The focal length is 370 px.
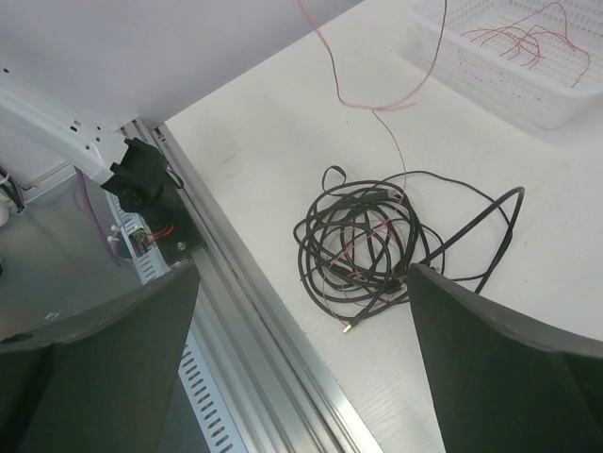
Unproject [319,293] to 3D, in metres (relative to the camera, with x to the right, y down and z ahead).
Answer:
(0.022, 0.091, 0.498)

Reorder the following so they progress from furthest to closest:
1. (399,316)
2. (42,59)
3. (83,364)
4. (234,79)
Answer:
1. (234,79)
2. (42,59)
3. (399,316)
4. (83,364)

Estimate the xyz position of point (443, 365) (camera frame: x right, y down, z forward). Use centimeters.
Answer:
(4.2, 4.2, 11.0)

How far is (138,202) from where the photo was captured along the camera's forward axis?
53.5 centimetres

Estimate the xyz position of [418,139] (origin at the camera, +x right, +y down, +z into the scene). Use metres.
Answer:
(0.191, -0.146, 0.604)

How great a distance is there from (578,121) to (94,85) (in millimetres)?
865

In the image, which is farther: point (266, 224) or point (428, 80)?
point (428, 80)

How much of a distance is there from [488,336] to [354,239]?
1.456 ft

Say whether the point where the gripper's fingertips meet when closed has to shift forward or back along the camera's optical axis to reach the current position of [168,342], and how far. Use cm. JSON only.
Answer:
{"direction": "back", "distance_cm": 3.3}

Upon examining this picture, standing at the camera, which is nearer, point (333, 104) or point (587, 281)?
point (587, 281)

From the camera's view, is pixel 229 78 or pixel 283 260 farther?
pixel 229 78

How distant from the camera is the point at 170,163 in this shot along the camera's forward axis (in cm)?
70.6

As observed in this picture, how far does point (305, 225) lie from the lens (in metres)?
0.523

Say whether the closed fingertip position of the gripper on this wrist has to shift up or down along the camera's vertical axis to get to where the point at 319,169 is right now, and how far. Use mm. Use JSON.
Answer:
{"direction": "up", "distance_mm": 115}

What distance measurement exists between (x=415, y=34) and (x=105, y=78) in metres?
0.637

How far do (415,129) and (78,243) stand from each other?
0.627 metres

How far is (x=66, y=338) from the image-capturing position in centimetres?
7.2

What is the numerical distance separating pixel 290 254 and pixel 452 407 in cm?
44.4

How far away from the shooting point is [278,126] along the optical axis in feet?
2.269

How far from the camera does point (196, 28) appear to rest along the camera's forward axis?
757mm

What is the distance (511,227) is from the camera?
1.608 ft

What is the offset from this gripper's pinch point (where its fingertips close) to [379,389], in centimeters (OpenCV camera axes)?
(9.1, 17.3, 27.7)

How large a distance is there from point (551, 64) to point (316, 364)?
62.6 cm

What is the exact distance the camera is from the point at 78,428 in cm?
7.3

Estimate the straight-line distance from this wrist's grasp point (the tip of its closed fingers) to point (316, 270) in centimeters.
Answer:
37.2

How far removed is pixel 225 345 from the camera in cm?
49.0

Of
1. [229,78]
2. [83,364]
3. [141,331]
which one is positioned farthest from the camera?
[229,78]
